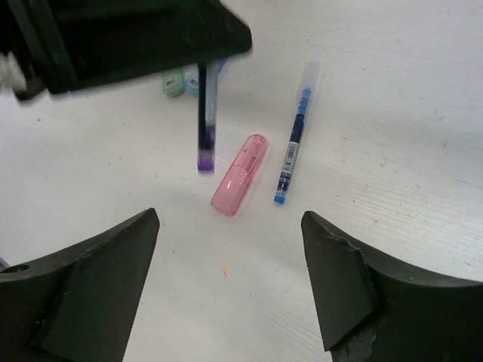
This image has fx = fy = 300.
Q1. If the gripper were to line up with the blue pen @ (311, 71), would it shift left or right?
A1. right

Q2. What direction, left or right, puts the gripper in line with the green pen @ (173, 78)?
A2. left

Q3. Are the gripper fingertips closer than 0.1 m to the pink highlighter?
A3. no

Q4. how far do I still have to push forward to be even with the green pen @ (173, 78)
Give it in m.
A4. approx. 0.23 m

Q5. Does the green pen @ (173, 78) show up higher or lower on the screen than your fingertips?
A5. higher

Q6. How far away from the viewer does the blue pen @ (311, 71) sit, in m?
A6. approx. 0.29 m

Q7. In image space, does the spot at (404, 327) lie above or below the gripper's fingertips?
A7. below

